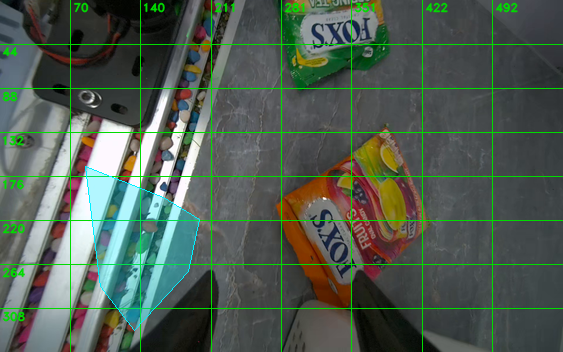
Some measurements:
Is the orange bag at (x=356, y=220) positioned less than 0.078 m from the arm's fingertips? Nope
